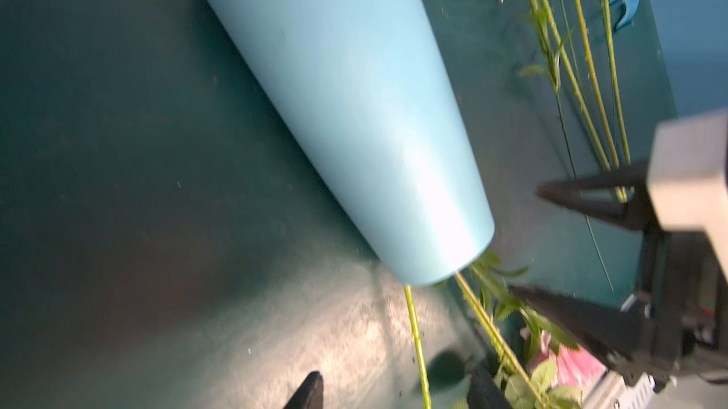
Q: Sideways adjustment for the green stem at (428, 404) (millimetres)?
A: right: 23
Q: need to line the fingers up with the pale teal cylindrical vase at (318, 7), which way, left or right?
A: left
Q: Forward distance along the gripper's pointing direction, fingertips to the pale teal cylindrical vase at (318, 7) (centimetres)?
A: 7
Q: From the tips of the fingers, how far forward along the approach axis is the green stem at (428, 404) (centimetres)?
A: 6
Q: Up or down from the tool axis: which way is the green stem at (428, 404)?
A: down
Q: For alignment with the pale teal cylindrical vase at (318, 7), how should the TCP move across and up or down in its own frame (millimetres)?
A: left: 30, up: 104
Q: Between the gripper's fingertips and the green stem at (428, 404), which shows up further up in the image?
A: the gripper's fingertips
